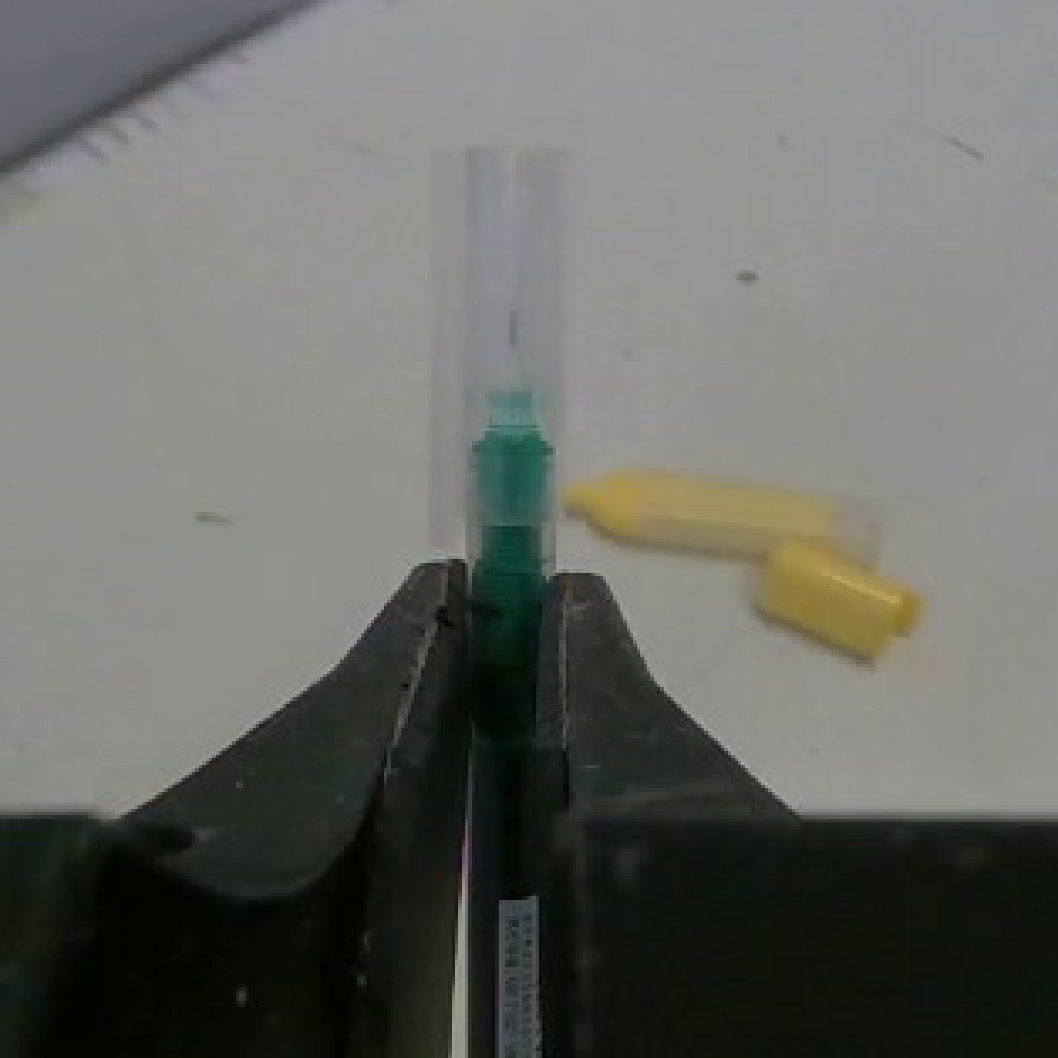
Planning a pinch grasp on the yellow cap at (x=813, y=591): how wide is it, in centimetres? Around 2.4 centimetres.
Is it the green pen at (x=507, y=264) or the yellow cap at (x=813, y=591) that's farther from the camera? The green pen.
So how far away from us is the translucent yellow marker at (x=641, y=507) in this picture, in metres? Around 0.411 metres.
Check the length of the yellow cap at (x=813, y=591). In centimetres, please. Around 4.2 centimetres.
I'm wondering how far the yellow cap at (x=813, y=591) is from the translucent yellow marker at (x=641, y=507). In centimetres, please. Around 5.9 centimetres.
